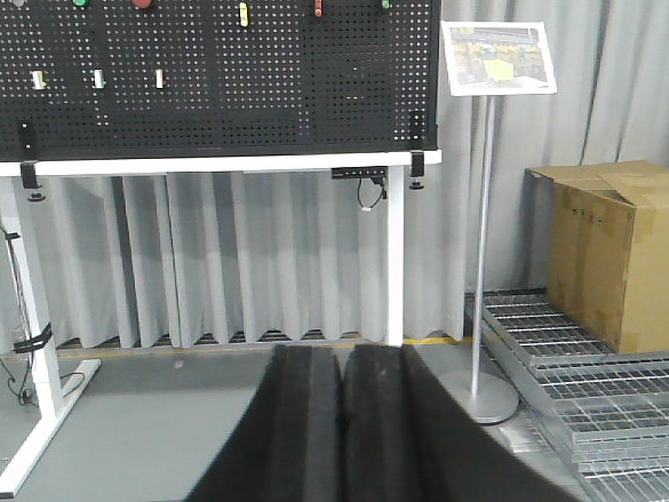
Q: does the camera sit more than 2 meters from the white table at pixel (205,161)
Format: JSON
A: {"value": false}
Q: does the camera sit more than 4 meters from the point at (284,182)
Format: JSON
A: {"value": false}
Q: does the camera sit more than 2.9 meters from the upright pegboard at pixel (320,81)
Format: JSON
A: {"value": false}
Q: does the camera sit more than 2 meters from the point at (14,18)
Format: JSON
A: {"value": false}
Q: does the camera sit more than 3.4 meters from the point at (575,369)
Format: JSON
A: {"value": false}
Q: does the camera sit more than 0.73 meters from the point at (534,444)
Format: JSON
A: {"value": true}
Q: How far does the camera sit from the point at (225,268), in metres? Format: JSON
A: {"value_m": 2.13}
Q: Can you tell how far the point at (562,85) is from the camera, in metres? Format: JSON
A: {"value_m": 2.08}
